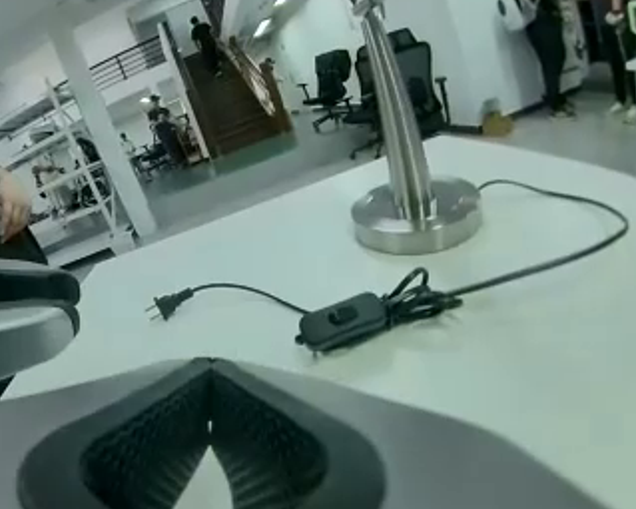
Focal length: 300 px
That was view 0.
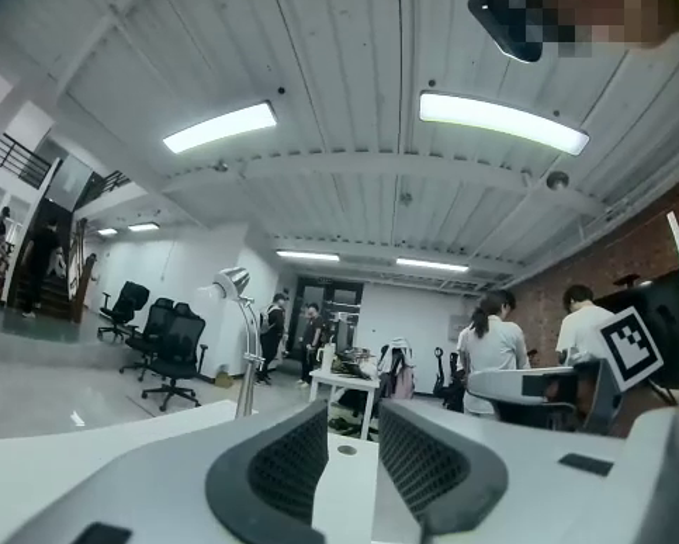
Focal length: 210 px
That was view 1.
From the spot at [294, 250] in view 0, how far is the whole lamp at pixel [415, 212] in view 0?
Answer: approx. 157 mm
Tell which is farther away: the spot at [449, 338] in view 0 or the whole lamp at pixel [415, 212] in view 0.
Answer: the whole lamp at pixel [415, 212] in view 0
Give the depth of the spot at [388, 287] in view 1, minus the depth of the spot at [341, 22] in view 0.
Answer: 1177 mm
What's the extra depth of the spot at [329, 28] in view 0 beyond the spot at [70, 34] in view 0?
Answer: approx. 2208 mm
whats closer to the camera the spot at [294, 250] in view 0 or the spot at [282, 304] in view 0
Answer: the spot at [282, 304] in view 0
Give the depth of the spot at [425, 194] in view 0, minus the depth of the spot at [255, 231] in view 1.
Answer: -3515 mm
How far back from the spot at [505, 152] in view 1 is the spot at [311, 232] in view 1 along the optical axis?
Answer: approx. 2291 mm
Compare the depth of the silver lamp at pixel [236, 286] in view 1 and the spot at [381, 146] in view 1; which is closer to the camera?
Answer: the silver lamp at pixel [236, 286] in view 1
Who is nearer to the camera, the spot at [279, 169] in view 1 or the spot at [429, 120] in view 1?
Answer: the spot at [429, 120] in view 1
